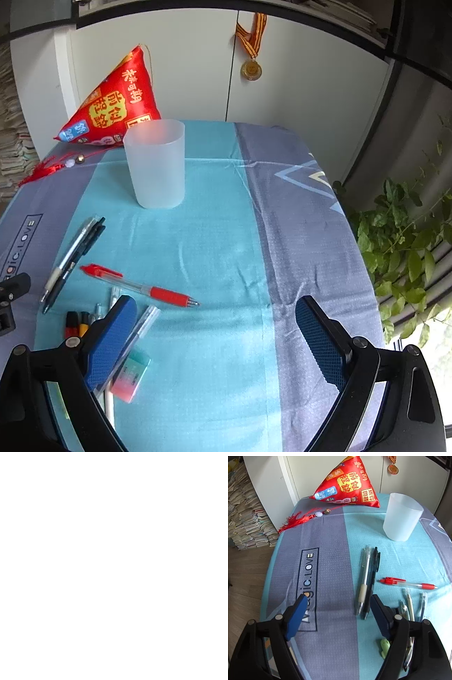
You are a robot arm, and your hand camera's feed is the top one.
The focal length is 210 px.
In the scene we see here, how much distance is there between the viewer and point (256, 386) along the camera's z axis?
0.487 feet

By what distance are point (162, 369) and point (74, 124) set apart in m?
0.377

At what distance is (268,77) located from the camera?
0.532 m

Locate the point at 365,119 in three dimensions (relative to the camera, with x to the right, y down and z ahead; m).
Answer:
(0.522, -0.402, 0.601)

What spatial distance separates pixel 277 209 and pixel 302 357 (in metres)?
0.191

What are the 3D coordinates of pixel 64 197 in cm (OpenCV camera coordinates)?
(-24.8, -4.9, 26.3)

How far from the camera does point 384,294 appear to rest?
438mm

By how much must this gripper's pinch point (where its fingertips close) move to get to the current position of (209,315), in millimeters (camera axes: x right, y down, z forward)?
(-10, 40, 61)

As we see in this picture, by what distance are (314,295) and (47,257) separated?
0.322 m

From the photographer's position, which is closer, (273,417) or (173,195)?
(273,417)

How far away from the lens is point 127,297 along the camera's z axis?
3.93 inches

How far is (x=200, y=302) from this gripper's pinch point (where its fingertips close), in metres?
0.077

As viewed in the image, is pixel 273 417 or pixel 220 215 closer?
pixel 273 417

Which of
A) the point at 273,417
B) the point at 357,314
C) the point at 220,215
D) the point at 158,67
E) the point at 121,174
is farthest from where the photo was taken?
the point at 158,67

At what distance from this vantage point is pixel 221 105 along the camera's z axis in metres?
0.612

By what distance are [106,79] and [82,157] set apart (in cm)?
14.9

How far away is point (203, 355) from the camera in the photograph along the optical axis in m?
0.163

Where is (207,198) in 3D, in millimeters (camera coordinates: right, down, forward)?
(-25, -37, 289)

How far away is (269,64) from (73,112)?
2.188 feet

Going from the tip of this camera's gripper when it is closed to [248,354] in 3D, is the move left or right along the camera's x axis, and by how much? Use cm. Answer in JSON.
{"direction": "right", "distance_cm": 2.7}

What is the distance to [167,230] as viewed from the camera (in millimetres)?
248

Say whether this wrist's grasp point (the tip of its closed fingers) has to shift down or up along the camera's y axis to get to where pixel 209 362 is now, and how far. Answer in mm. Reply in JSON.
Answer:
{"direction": "down", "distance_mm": 75}

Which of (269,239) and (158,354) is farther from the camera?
(269,239)

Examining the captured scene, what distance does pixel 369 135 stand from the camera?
0.652m

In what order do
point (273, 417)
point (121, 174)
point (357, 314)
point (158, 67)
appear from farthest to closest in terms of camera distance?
point (158, 67) > point (121, 174) > point (357, 314) > point (273, 417)

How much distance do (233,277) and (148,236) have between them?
108 millimetres

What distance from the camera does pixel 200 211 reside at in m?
0.273
